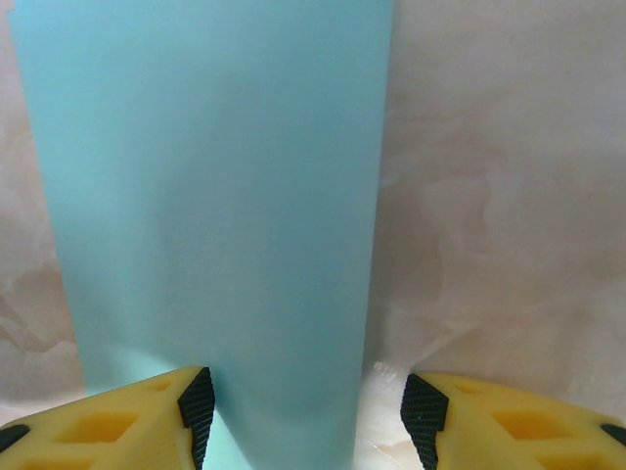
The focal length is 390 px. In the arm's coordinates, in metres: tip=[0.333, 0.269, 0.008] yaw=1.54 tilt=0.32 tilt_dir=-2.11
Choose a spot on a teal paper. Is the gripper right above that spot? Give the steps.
Teal paper: at (207, 131)
Going straight down, the gripper lands at: (318, 378)
Gap right in the picture ≈ -0.025 m
Gap up in the picture ≈ 0.059 m
Picture right, in the arm's axes = (cos(yaw), sin(yaw)) = (cos(1.54), sin(1.54)) = (0.031, 1.000)
Picture up, in the arm's axes = (-sin(yaw), cos(yaw)) = (-1.000, 0.031)
Move = gap right × picture right + gap up × picture up = -0.025 × (0.031, 1.000) + 0.059 × (-1.000, 0.031) = (-0.060, -0.023) m
New position = tip + move = (0.333, 0.269) + (-0.060, -0.023) = (0.273, 0.246) m
Length of the move = √((-0.060)² + (-0.023)²) = 0.064 m
Lined up (within 0.02 m)? 0.064 ≥ 0.02, so no
